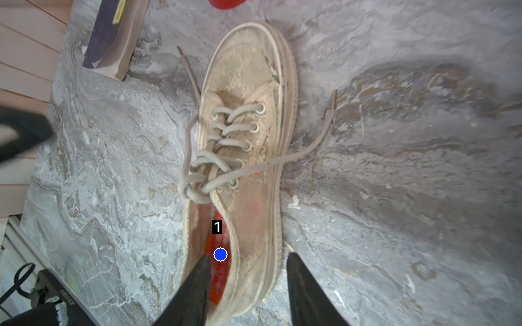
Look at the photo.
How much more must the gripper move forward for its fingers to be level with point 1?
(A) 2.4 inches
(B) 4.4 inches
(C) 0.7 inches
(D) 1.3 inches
D
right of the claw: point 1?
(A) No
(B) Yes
A
